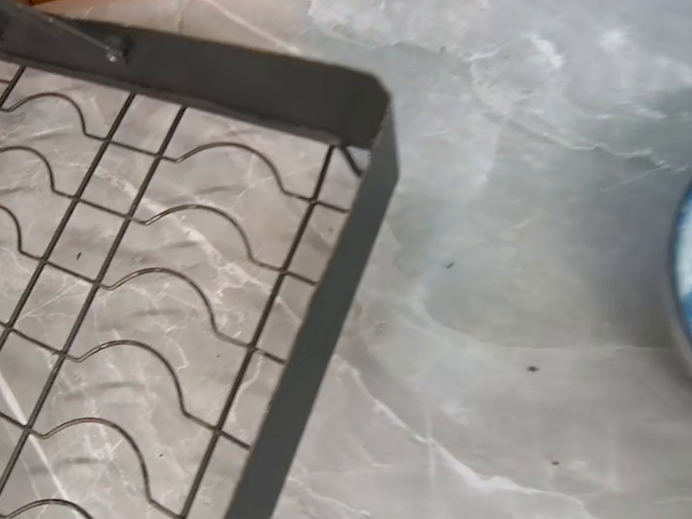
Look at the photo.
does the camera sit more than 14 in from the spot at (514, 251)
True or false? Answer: False.
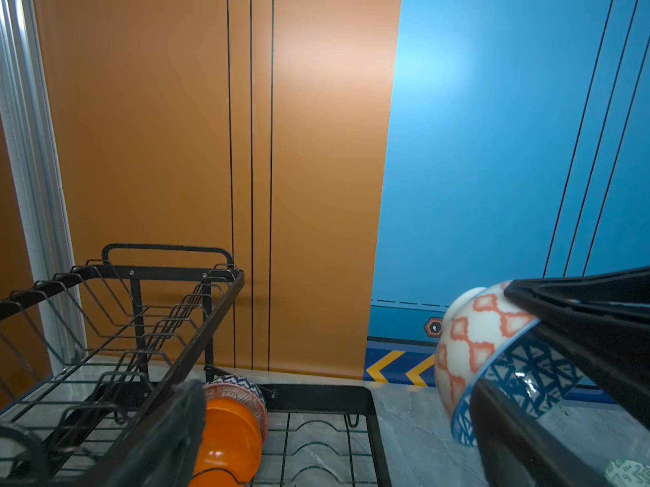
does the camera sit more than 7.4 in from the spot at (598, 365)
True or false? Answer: False.
